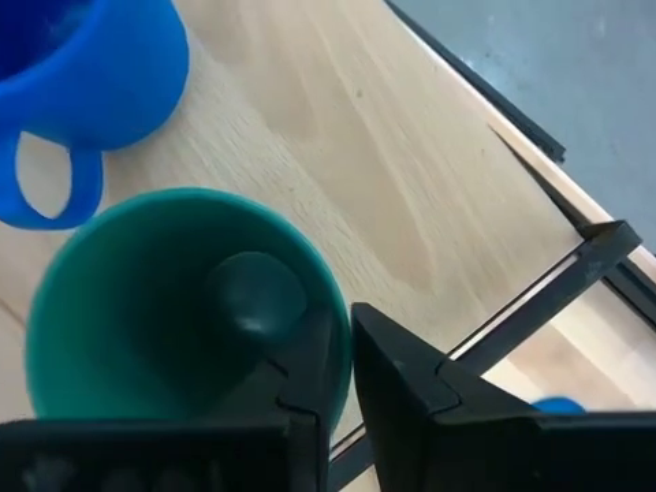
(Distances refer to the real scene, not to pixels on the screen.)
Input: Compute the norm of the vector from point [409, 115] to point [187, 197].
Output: 14.3 centimeters
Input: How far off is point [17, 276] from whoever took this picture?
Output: 34.7 centimeters
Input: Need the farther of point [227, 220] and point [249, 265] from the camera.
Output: point [249, 265]
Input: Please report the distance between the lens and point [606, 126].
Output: 106.8 centimeters
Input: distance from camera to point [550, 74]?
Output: 106.6 centimeters
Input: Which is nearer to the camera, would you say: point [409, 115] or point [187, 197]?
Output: point [187, 197]
